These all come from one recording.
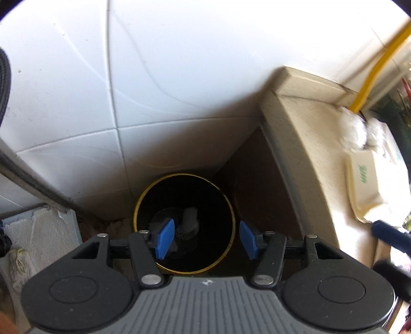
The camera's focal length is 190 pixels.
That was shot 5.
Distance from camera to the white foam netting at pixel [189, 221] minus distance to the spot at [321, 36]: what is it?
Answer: 0.424m
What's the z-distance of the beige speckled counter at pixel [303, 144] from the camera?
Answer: 0.210m
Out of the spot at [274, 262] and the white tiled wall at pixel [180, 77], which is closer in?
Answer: The spot at [274, 262]
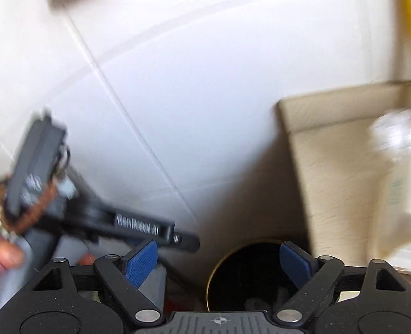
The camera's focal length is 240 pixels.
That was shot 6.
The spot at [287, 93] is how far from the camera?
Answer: 0.268m
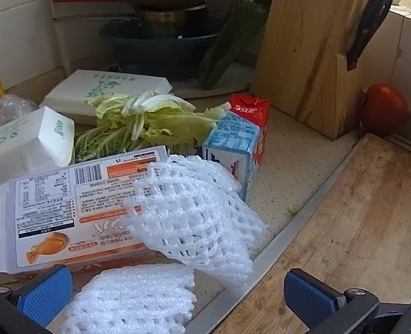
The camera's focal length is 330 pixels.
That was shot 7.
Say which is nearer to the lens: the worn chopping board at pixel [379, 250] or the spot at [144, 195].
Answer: The spot at [144, 195]
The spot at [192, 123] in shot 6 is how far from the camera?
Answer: 0.316m
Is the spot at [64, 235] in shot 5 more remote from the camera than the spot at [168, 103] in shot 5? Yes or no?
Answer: Yes
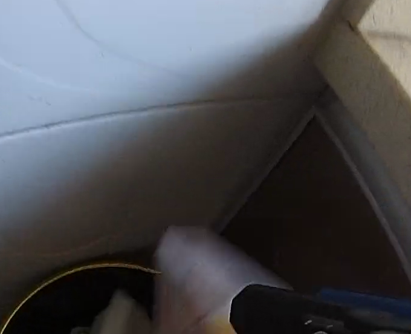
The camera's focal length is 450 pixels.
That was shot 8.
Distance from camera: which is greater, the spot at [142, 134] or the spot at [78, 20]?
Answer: The spot at [142, 134]
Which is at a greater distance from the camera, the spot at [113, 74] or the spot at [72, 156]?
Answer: The spot at [72, 156]
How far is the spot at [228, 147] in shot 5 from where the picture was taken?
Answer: 0.383m
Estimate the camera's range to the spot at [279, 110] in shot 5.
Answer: 0.234m
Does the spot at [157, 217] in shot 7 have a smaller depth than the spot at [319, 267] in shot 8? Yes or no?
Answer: Yes
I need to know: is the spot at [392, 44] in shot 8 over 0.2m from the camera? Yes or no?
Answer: Yes
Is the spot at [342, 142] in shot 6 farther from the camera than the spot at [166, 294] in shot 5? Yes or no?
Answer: Yes
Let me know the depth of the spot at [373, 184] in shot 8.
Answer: 0.262m
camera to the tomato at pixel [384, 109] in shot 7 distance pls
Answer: 0.372m
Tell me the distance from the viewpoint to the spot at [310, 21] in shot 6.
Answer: 0.204m
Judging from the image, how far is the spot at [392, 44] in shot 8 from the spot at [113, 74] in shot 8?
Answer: 0.162m
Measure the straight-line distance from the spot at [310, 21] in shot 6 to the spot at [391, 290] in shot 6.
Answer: 0.251m
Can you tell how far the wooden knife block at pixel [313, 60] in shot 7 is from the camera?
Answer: 0.373m
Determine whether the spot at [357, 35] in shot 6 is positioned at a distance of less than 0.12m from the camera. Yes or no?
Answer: No
